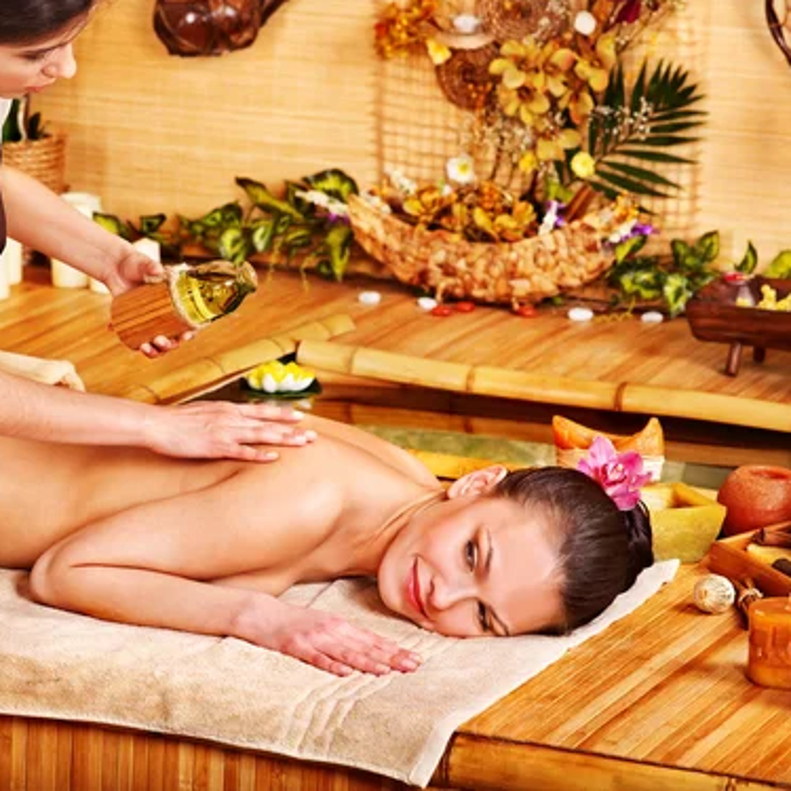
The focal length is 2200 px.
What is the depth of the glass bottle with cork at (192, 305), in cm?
365.8
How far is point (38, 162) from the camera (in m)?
6.316
